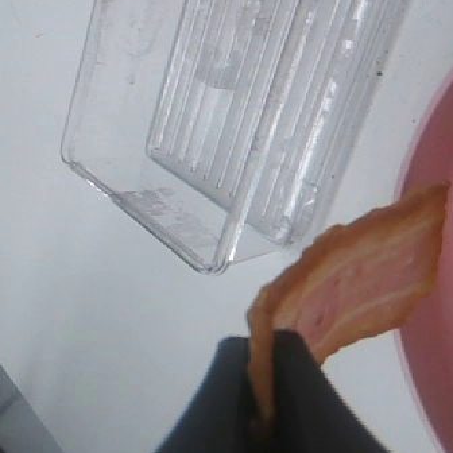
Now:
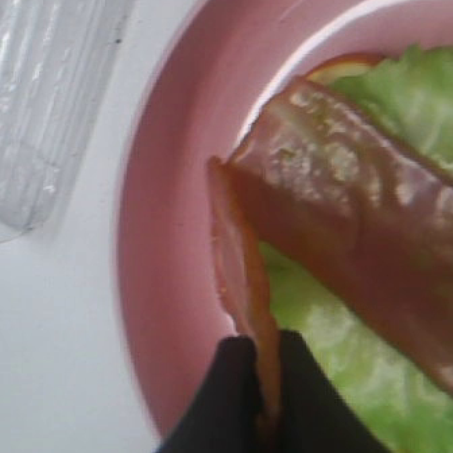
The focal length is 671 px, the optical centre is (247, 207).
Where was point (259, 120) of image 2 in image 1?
out of view
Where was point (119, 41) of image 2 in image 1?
[380, 73]
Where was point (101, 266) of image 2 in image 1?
hidden
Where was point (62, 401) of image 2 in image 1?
hidden
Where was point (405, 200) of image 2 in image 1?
out of view
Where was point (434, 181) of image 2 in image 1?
out of view
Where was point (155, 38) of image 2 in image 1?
[419, 69]
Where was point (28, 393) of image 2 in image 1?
hidden
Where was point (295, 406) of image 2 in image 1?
on the gripper
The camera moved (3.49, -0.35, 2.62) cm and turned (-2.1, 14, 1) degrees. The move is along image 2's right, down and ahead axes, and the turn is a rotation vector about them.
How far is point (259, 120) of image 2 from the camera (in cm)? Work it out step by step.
Match in image 1: out of view, so can't triangulate
Estimated depth ≈ 19.0 cm
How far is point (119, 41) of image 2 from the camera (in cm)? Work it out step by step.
Match in image 1: (380, 73)
Lens distortion: small
With the camera's turn undone = (380, 73) rotated by (2.1, -14, -1) degrees = (212, 49)
Disparity in x = 212 - 119 = 93 px
Pixels from centre = 212 - 247 = -35 px
Depth = (focal length × move right - pixels from centre × move ahead) / disparity = (671 × 3.49 - (-35) × 2.62) / 93 = (2341.79 - (-91.7)) / 93 = 2433.49 / 93 = 26.2 cm
